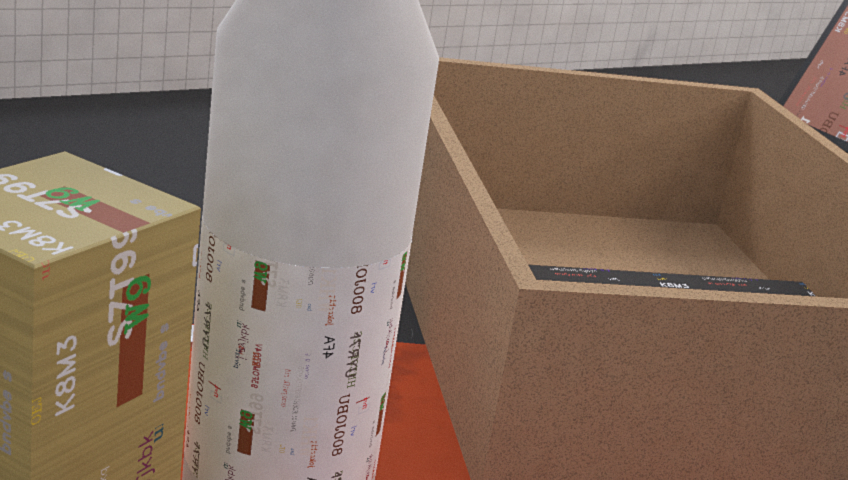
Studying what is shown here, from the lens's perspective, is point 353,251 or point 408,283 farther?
point 408,283

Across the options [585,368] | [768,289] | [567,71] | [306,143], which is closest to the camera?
[306,143]

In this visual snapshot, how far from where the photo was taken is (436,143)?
29.81 inches

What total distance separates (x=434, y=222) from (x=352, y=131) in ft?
1.001

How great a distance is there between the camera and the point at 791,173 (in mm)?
896

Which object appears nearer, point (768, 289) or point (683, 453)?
point (683, 453)

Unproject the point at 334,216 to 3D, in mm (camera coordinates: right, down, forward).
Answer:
(-34, -9, 459)

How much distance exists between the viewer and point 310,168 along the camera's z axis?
44.9cm

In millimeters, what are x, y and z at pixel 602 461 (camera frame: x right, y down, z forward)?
(90, 112, 608)

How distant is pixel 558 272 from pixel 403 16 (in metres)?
0.339

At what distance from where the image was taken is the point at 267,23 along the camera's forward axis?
1.446ft

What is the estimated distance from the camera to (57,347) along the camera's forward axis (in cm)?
38.7

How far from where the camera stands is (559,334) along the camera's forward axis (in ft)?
1.878

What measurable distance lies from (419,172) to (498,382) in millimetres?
142

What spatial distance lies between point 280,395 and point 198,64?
0.717 meters

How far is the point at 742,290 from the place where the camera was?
77.7 cm

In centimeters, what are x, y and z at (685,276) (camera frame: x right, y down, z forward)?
(17.0, 2.4, 78.3)

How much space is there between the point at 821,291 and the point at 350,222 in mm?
492

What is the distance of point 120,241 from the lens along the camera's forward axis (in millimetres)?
396

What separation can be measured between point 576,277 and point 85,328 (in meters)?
0.417

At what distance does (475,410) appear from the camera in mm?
622

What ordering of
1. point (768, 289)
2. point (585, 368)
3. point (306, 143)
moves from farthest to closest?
1. point (768, 289)
2. point (585, 368)
3. point (306, 143)
